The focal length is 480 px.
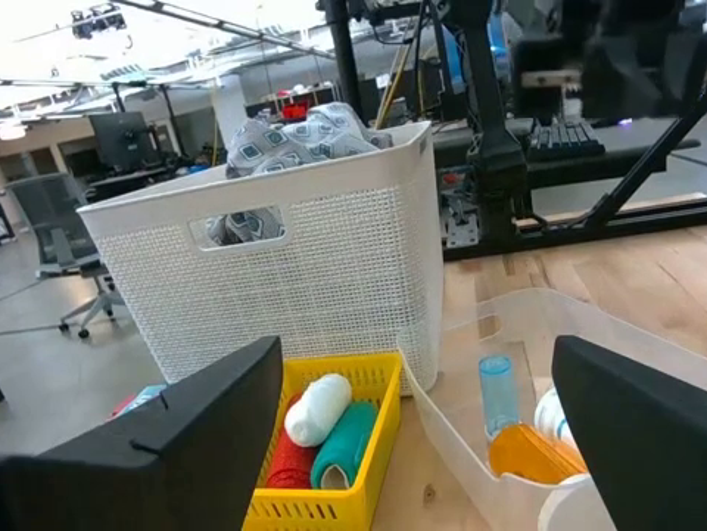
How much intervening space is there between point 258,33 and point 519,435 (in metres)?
5.03

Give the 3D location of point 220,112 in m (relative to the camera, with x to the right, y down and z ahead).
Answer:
(-1.340, -1.538, 4.884)

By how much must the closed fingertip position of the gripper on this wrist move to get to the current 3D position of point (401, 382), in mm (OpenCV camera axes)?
(26, 80, 299)

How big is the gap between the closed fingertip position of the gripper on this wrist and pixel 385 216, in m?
0.27

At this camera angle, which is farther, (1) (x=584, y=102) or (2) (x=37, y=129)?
(2) (x=37, y=129)

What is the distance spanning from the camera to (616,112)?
332 mm

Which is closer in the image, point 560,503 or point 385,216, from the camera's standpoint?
point 560,503

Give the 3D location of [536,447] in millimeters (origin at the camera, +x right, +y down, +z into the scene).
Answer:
(105, 104, 266)

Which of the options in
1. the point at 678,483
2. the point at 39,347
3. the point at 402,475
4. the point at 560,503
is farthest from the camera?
the point at 39,347

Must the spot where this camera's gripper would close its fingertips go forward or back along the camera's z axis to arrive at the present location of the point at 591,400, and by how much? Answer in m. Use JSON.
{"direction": "back", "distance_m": 0.021}

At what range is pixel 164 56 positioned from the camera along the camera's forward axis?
4.77 meters

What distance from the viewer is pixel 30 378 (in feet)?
9.54

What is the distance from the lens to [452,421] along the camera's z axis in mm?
379

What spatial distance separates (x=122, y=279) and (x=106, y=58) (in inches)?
208.12

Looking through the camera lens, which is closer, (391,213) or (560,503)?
(560,503)

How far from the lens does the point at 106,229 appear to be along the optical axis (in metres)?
0.41

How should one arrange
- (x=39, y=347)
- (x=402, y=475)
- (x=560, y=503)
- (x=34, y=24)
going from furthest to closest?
(x=34, y=24) → (x=39, y=347) → (x=402, y=475) → (x=560, y=503)

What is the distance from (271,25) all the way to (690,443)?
5.18 m

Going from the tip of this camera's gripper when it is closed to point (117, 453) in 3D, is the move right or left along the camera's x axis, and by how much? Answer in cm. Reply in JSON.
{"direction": "left", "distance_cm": 4.4}

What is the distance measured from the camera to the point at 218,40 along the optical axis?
15.383ft

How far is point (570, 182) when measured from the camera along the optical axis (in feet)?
3.30

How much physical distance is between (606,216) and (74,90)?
5523mm

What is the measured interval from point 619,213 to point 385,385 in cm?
51.4

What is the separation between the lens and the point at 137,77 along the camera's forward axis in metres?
4.81

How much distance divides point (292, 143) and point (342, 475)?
301 millimetres

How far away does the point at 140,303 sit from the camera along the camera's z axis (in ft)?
1.43

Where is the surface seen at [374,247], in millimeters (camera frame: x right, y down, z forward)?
(17, -14, 377)
